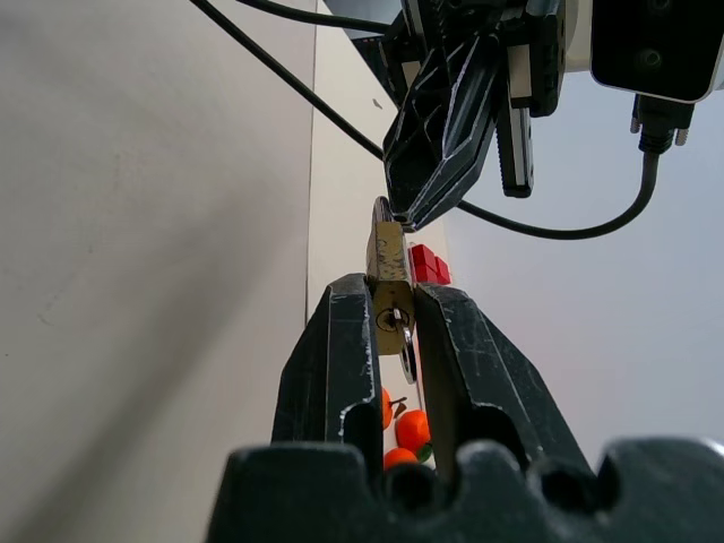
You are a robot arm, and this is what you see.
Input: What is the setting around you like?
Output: It looks like an indoor robot workspace with a plain, pale surface and light-coloured walls.
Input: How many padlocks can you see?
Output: Just one.
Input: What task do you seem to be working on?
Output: I seem to be handling a brass padlock with a key in it, together with another robot arm, perhaps to lock or unlock it.
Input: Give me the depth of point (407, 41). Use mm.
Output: 144 mm
